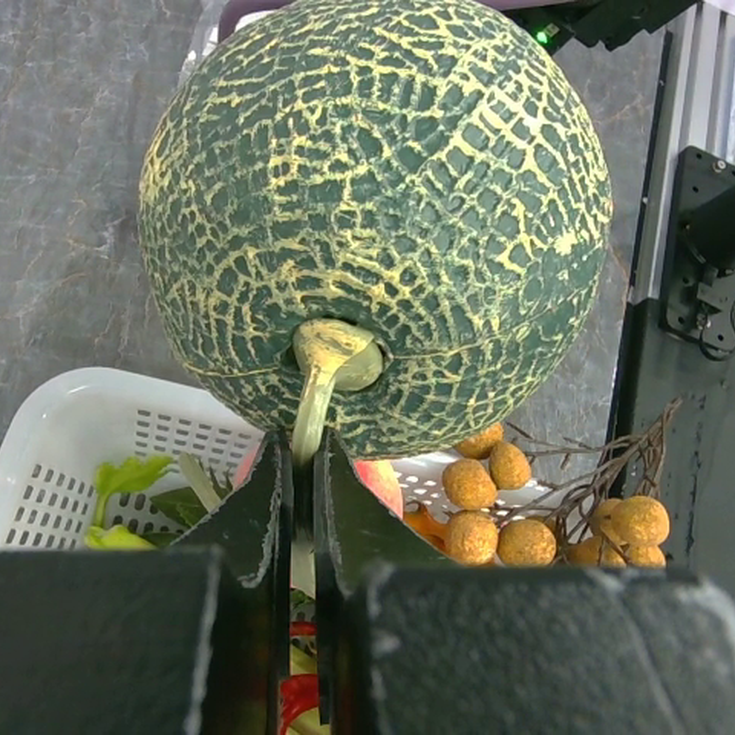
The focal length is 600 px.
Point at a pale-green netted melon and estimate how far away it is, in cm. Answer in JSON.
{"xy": [385, 167], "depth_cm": 10.9}
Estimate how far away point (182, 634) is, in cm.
3.3
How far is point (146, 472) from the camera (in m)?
0.349
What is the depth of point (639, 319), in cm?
50.8
